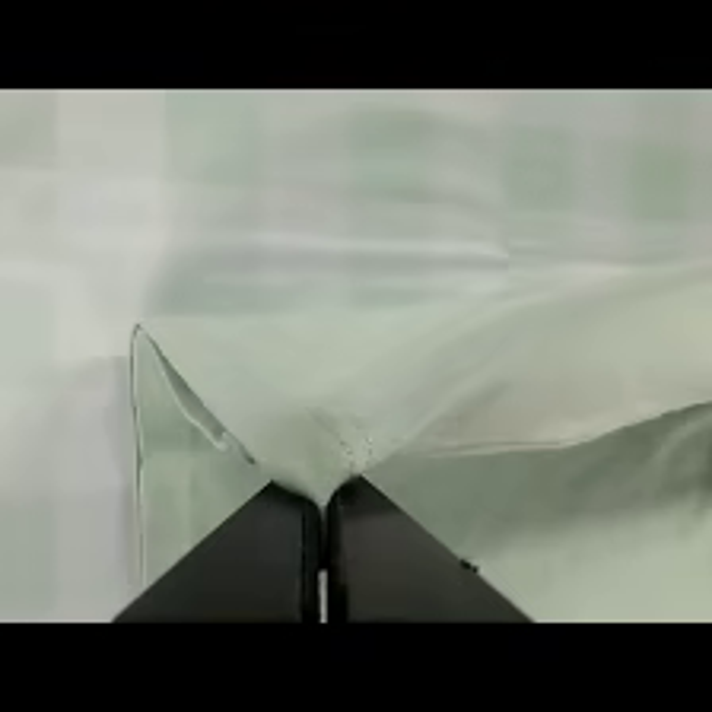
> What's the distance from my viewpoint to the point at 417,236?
Approximately 33.9 centimetres.
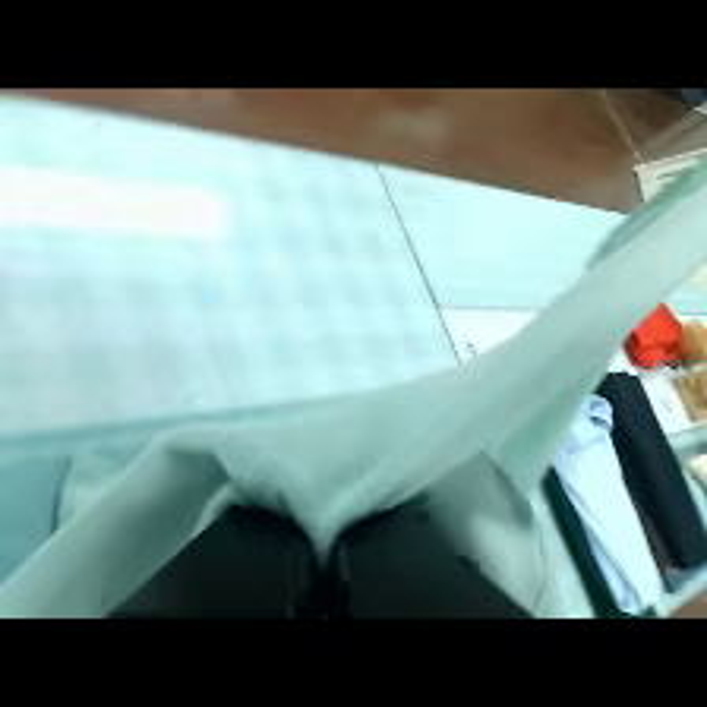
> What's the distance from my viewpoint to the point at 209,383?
Approximately 76.0 centimetres.
